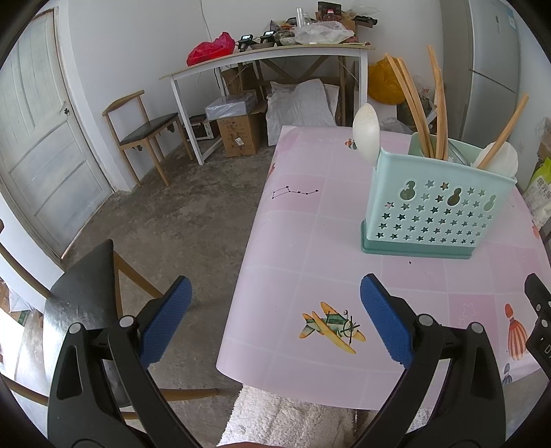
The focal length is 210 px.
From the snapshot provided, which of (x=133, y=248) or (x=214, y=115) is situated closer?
(x=133, y=248)

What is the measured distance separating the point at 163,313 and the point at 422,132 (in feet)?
0.840

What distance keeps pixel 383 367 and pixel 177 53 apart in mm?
2402

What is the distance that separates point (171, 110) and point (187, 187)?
3.110 feet

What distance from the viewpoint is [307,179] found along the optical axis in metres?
0.373

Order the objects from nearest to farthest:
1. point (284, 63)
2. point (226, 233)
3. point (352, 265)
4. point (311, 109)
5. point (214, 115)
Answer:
point (352, 265) → point (226, 233) → point (214, 115) → point (311, 109) → point (284, 63)

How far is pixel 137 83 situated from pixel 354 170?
70.94 inches

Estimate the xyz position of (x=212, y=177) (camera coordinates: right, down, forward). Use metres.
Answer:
(-0.415, -0.266, 1.304)

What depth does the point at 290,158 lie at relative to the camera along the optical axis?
0.437 m

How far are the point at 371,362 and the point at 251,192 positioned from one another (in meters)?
1.055

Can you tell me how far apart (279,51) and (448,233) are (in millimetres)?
966

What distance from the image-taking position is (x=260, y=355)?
184 mm

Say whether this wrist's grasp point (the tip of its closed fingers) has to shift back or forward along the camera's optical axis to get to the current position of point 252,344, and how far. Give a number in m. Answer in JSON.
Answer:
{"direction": "forward", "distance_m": 0.063}

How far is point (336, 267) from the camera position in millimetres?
245

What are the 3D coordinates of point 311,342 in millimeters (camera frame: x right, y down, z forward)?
(35, 125, 187)

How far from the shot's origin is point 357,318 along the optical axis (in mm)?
197

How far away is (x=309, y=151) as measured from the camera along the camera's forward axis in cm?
44.5

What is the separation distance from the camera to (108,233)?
1085 millimetres

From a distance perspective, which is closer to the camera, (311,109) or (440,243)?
(440,243)

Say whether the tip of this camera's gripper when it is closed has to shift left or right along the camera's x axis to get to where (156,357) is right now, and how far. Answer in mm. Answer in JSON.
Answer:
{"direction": "left", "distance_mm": 44}

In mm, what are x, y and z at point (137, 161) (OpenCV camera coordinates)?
(-1105, -458, 1368)

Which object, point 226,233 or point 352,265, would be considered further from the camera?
point 226,233

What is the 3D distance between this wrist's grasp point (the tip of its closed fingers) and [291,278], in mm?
120

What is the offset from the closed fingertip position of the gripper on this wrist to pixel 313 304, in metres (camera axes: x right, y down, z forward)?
(0.041, 0.059, 0.086)

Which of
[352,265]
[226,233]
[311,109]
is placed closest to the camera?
[352,265]

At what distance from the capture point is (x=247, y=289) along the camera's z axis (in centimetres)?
24.6

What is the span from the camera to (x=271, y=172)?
43.7cm
